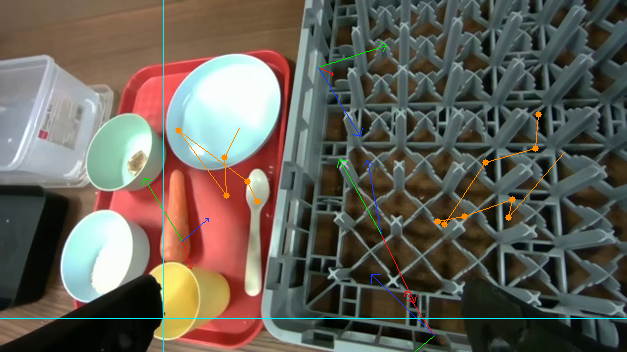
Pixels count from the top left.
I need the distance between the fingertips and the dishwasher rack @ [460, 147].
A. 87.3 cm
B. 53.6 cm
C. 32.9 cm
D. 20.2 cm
C

